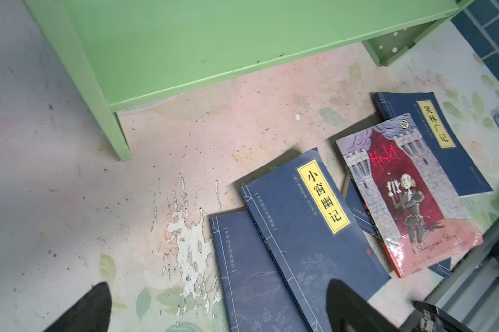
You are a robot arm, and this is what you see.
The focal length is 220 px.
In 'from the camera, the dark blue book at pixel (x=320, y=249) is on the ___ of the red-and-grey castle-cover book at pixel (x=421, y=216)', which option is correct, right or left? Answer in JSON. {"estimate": "left"}
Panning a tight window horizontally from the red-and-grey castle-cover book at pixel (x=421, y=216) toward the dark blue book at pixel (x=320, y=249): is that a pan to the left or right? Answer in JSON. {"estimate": "left"}
